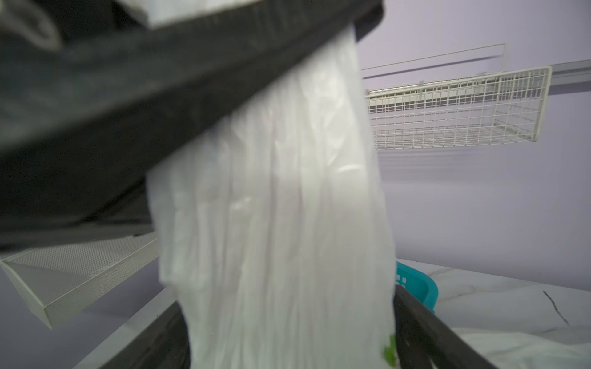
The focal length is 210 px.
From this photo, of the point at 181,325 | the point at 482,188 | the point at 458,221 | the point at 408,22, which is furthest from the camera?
the point at 458,221

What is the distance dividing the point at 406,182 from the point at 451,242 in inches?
6.76

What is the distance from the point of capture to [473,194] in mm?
448

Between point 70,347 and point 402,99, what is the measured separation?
0.83 metres

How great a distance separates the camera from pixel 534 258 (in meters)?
0.43

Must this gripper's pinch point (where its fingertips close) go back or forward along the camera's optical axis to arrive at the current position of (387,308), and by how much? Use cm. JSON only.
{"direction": "back", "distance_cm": 3.2}

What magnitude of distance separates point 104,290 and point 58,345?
0.18 meters

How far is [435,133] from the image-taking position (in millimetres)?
420

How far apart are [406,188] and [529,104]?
9.61 inches

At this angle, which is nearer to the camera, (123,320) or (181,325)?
(181,325)

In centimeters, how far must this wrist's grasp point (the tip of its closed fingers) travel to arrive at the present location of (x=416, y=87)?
45.4

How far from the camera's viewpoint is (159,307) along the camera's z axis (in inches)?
19.75

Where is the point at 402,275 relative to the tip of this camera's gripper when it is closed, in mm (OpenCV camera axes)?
(202, 115, 281)

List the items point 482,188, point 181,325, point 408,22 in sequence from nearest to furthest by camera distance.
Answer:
point 181,325
point 408,22
point 482,188

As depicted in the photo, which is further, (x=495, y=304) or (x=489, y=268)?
(x=489, y=268)

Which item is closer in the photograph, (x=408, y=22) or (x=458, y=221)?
(x=408, y=22)

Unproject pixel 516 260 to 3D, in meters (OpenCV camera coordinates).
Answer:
(0.491, 0.168, 0.451)

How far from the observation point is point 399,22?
40.6cm

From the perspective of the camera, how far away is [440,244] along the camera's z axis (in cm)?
50.7

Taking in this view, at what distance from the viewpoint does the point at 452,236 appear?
0.49 m

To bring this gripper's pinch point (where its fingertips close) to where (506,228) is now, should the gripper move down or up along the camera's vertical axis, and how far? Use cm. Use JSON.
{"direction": "down", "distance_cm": 4.9}

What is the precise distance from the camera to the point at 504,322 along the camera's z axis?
0.37 meters

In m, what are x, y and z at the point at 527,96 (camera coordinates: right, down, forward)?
(0.401, -0.130, 0.350)

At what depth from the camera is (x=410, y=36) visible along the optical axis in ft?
1.33

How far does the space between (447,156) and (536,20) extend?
233mm

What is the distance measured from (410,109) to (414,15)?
0.16m

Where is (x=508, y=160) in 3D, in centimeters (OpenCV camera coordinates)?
(42.7, -3.3, 40.5)
